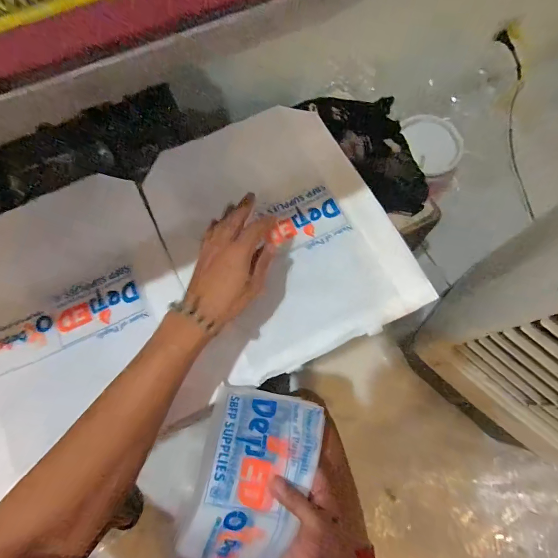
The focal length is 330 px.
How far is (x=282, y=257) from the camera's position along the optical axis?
514 mm

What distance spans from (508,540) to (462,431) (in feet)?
0.807

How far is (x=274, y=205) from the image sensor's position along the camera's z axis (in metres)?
0.549

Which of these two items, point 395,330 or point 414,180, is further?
point 395,330

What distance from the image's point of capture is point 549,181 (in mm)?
1717

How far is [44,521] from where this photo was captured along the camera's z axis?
10.26 inches

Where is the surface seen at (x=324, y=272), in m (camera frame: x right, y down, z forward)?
(0.069, -0.010, 0.508)

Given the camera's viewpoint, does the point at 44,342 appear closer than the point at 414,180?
Yes

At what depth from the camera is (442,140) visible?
3.183ft

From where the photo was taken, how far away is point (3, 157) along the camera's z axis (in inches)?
26.66

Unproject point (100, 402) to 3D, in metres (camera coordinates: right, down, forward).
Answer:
(-0.169, 0.118, 0.316)

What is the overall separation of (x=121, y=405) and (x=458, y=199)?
1.088 metres

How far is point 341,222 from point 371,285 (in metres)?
0.110

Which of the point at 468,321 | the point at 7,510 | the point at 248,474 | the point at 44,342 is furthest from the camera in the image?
the point at 468,321

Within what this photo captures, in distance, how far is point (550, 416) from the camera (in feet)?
1.883

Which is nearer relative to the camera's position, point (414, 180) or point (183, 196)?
point (183, 196)

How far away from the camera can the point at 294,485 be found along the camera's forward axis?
0.376 meters

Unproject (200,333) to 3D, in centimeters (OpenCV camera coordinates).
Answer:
(-8.0, 5.6, 33.8)

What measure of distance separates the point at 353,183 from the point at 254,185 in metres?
0.163

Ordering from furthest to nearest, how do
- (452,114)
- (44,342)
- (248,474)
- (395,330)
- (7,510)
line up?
(452,114)
(395,330)
(44,342)
(248,474)
(7,510)

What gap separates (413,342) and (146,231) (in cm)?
73.4

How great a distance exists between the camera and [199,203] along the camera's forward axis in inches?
20.98

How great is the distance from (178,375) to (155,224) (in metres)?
0.293
